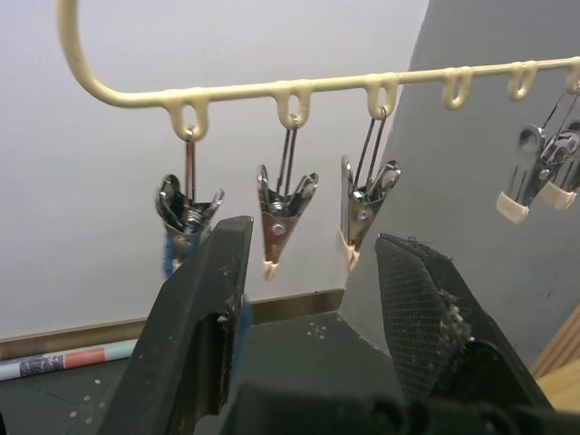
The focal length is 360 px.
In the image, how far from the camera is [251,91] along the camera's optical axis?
0.165 meters

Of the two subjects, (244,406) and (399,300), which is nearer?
(244,406)

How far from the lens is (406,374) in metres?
0.079

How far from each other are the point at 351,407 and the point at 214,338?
27 millimetres

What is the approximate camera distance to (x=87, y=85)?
0.463ft

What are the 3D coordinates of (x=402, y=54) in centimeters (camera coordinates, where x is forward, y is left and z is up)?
(83.9, -26.9, 37.5)

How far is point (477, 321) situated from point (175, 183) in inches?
5.72

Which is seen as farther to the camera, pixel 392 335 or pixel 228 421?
pixel 392 335

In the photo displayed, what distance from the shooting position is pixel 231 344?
2.60 inches

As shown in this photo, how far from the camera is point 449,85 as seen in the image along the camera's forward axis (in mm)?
191

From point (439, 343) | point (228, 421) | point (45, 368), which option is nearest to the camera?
point (228, 421)

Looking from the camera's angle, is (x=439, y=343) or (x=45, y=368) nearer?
(x=439, y=343)

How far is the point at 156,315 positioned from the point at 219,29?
2.347 feet

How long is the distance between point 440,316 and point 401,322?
0.017 m

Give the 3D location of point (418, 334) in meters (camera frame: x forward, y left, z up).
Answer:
(0.076, -0.027, -0.025)

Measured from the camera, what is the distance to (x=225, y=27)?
673mm

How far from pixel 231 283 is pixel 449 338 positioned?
0.042 metres

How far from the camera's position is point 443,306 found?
68mm

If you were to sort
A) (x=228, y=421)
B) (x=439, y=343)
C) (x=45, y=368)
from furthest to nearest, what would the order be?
(x=45, y=368) > (x=439, y=343) > (x=228, y=421)

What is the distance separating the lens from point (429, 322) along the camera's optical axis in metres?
0.072

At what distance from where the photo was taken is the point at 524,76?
20.8cm

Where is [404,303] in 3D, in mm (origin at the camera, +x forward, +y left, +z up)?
(83, -27, -20)
